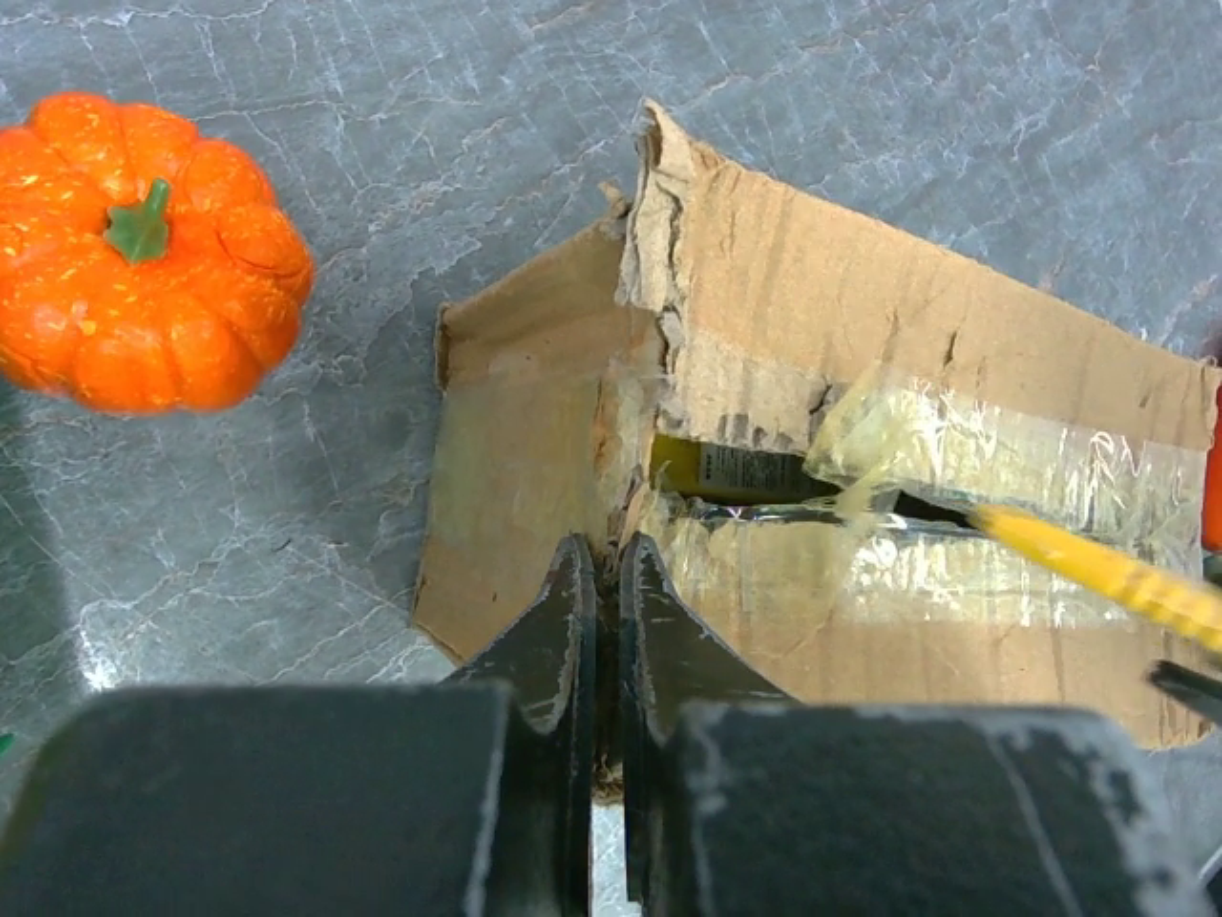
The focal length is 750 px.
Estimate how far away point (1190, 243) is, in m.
0.483
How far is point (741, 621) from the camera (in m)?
0.149
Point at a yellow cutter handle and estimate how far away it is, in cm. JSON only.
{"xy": [1177, 602], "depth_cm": 12.0}
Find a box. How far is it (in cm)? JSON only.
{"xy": [739, 314], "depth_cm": 14.6}
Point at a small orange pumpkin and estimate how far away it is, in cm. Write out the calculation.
Location: (159, 272)
Edge pixels: (156, 107), (156, 411)
Apparent size = 411 - 107 = 304 px
Actual size ~ 7.3 cm
Depth = focal length * actual size / apparent size = 750 * 7.3 / 304 = 18.0 cm
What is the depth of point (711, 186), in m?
0.140
